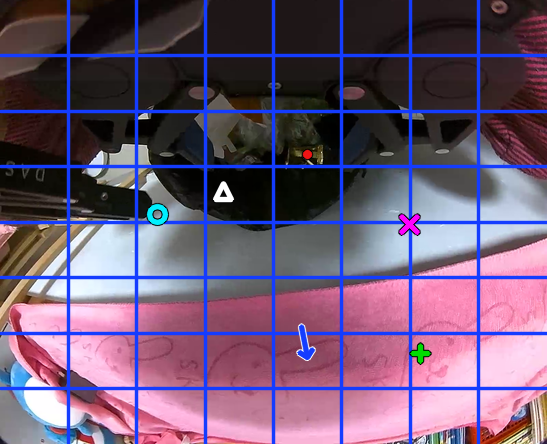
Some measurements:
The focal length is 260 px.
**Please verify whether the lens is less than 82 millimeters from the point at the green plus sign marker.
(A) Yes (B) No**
B

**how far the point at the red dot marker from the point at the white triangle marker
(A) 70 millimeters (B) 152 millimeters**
B

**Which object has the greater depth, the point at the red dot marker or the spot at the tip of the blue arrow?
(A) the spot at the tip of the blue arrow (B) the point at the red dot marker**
B

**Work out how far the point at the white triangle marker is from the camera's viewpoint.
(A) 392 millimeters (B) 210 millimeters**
A

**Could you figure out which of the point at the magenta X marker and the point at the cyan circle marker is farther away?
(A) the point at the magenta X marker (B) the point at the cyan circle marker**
B

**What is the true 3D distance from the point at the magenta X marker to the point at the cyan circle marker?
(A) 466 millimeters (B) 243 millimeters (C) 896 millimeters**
A

